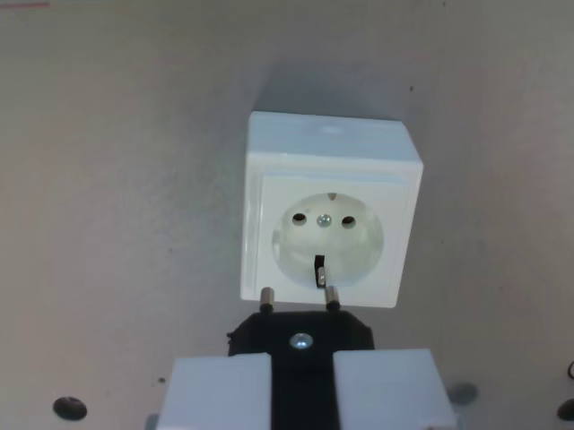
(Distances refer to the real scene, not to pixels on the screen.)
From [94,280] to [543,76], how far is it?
0.681 feet

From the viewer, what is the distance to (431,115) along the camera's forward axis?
0.217 meters

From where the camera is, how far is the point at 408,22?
7.92 inches

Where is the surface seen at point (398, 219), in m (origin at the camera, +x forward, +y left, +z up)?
(0.179, -0.036, 0.000)

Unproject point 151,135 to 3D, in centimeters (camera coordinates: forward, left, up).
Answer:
(21.9, 5.6, 3.4)

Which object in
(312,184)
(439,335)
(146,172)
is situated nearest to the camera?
(312,184)

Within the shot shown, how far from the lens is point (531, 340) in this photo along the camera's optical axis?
265mm

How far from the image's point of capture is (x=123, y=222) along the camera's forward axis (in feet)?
0.774

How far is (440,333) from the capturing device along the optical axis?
26.3cm

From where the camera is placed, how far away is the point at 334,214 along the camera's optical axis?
0.195 metres

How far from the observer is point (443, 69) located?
0.209 metres

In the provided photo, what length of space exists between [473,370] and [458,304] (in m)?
0.041

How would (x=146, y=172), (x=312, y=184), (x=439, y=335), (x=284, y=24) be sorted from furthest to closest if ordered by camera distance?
1. (x=439, y=335)
2. (x=146, y=172)
3. (x=284, y=24)
4. (x=312, y=184)

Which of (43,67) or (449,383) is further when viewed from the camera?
(449,383)

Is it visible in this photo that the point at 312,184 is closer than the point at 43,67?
Yes

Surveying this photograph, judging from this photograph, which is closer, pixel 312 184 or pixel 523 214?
pixel 312 184

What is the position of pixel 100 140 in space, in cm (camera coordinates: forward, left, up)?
(22.0, 7.6, 3.2)

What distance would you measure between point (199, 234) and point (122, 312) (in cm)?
5.6

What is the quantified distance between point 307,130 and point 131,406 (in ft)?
0.581

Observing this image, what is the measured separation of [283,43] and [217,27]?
0.025m

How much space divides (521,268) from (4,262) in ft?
0.760

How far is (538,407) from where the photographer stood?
28.3cm

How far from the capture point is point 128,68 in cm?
20.8
